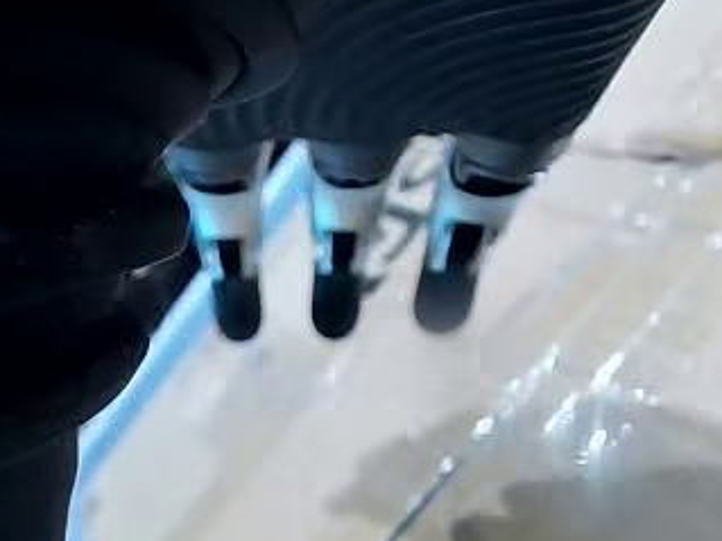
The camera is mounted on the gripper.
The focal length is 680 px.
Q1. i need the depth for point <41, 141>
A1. About 4.8 cm

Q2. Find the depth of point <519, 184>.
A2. About 14.1 cm

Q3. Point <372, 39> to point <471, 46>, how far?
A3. About 1.2 cm

